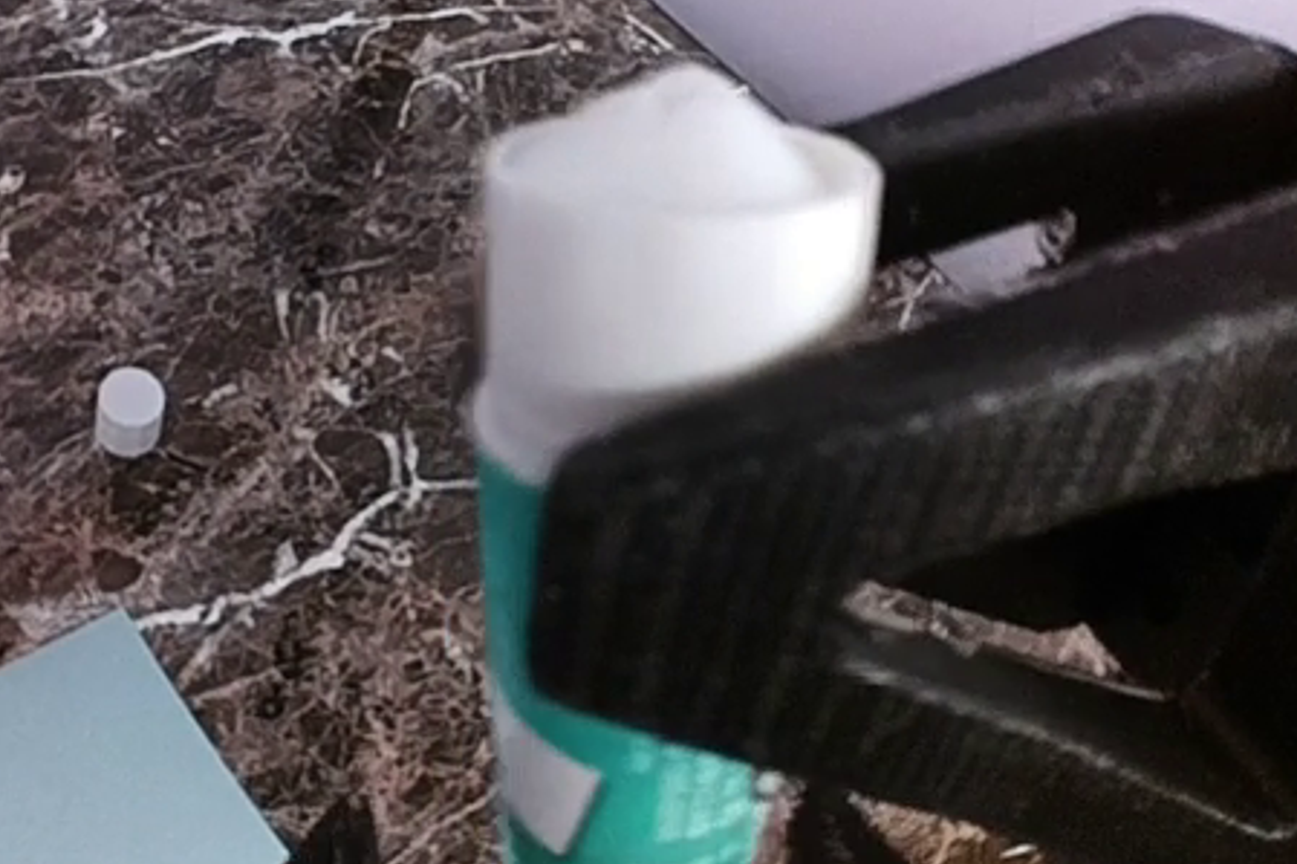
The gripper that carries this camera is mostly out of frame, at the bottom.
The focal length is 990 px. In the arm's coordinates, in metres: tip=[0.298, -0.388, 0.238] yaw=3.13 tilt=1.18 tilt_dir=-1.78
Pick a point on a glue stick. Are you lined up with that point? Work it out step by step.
Glue stick: pixel (683, 241)
Going straight down, the gripper lands at: (589, 836)
Gap right in the image ≈ -0.027 m, after correcting for the viewing angle (in raw pixels, the point is right of the landing spot)
Gap up in the image ≈ 0.012 m
Image right, in the arm's axes = (cos(yaw), sin(yaw)) = (cos(3.13), sin(3.13)) = (-1.000, 0.012)
Image up, in the arm's axes = (-sin(yaw), cos(yaw)) = (-0.012, -1.000)
Move = gap right · image right + gap up · image up = -0.027 · (-1.000, 0.012) + 0.012 · (-0.012, -1.000) = (0.027, -0.012) m
Goal = tip + move = (0.298, -0.388) + (0.027, -0.012) = (0.325, -0.400) m
Distance to move = √(0.027² + (-0.012)²) = 0.030 m
Lined up (within 0.02 m)? 0.030 ≥ 0.02, so no
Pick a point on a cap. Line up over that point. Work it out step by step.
Cap: pixel (131, 400)
Going straight down, the gripper lands at: (589, 836)
Gap right in the image ≈ -0.074 m
Gap up in the image ≈ 0.164 m
Image right, in the arm's axes = (cos(yaw), sin(yaw)) = (cos(3.13), sin(3.13)) = (-1.000, 0.012)
Image up, in the arm's axes = (-sin(yaw), cos(yaw)) = (-0.012, -1.000)
Move = gap right · image right + gap up · image up = -0.074 · (-1.000, 0.012) + 0.164 · (-0.012, -1.000) = (0.072, -0.165) m
Goal = tip + move = (0.298, -0.388) + (0.072, -0.165) = (0.370, -0.553) m
Distance to move = √(0.072² + (-0.165)²) = 0.180 m
Lined up already (within 0.02 m)? 0.180 ≥ 0.02, so no
